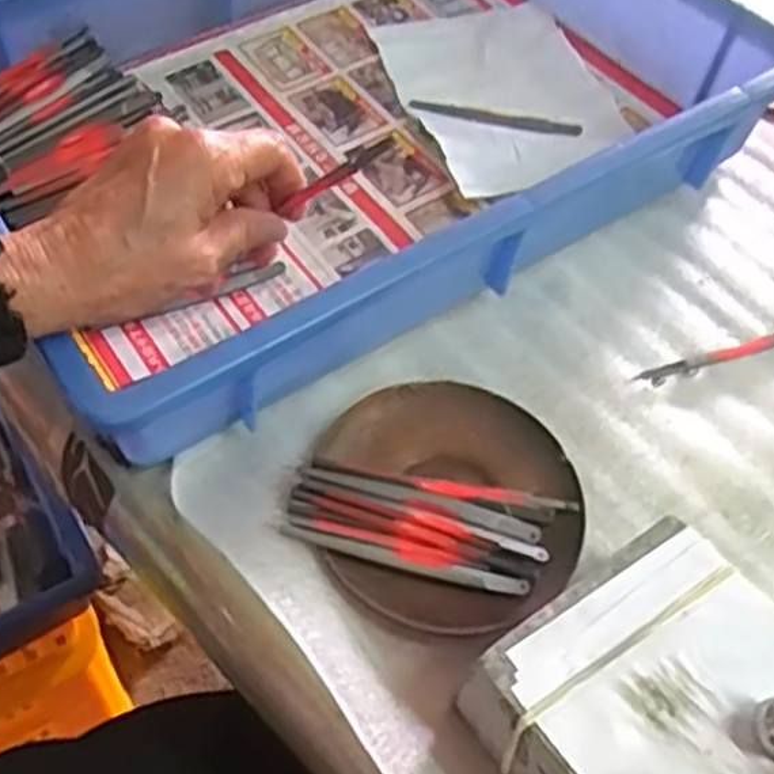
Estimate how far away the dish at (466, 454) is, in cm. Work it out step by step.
Endpoints: (281, 522), (586, 522)
Physical span ≈ 13.1 cm
Span in pixels = 586 - 281 = 305 px
Focal length ≈ 940 px
Depth = focal length * physical span / span in pixels = 940 * 13.1 / 305 = 40.4 cm
